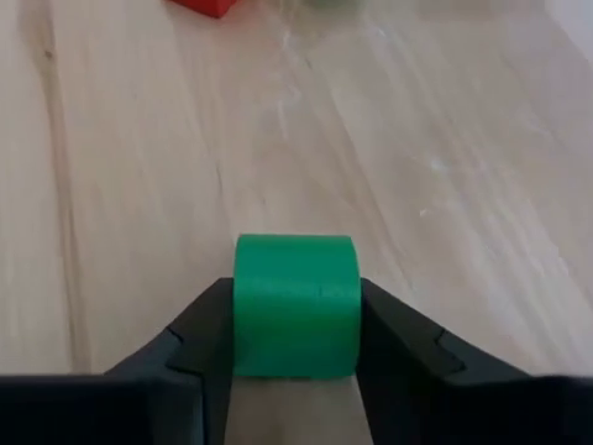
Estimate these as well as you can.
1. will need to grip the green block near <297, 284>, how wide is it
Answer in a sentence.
I'd estimate 28 millimeters.
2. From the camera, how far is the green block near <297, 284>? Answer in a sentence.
The depth is 90 millimeters.
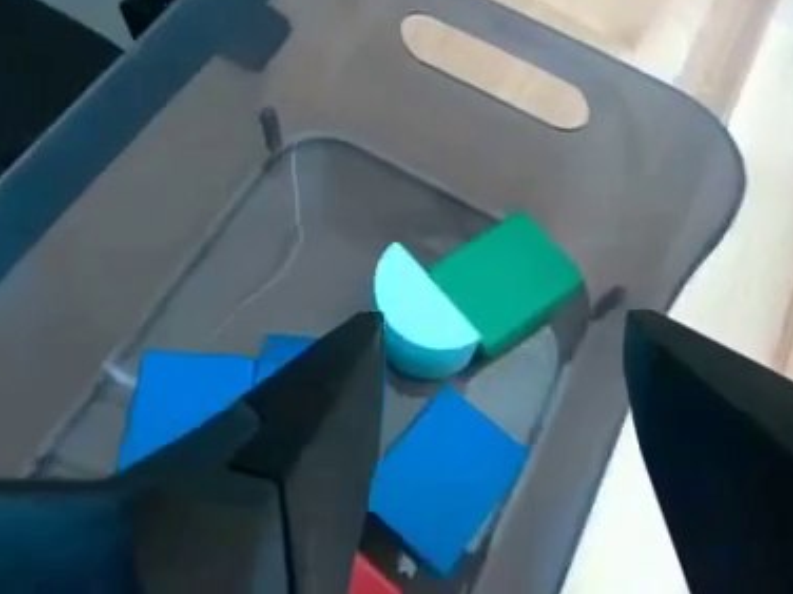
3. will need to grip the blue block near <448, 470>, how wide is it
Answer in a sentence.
I'd estimate 36 millimeters.
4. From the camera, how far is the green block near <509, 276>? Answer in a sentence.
The depth is 200 millimeters.
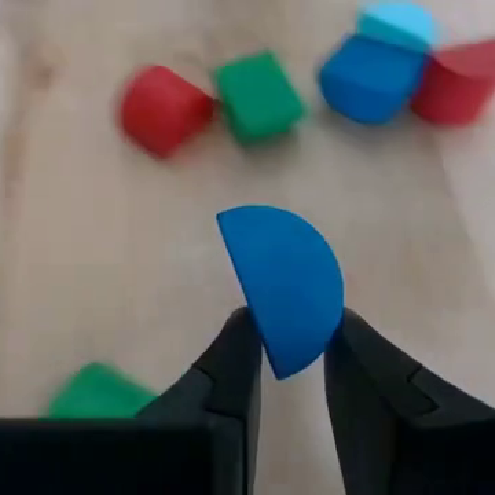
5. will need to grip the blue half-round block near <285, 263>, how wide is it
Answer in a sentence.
I'd estimate 21 millimeters.
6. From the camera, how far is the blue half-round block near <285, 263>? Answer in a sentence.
The depth is 97 millimeters.
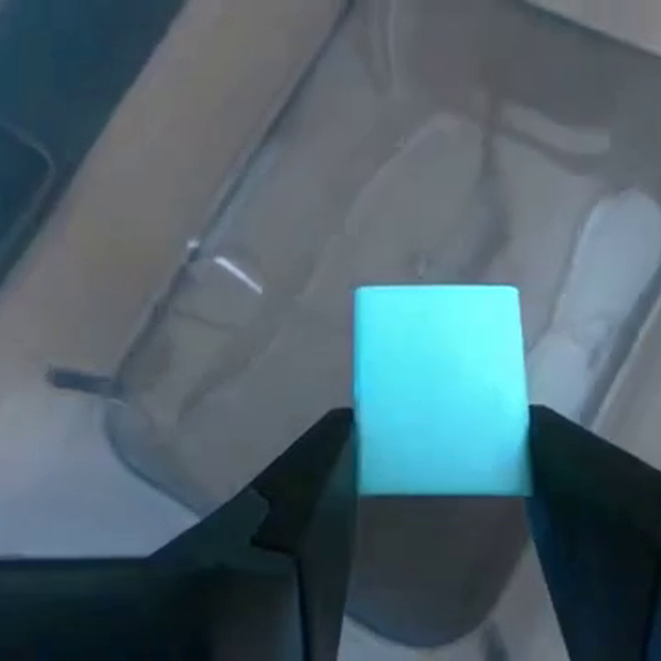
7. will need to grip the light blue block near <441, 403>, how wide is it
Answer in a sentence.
I'd estimate 29 millimeters.
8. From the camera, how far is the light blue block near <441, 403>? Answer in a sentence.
The depth is 100 millimeters.
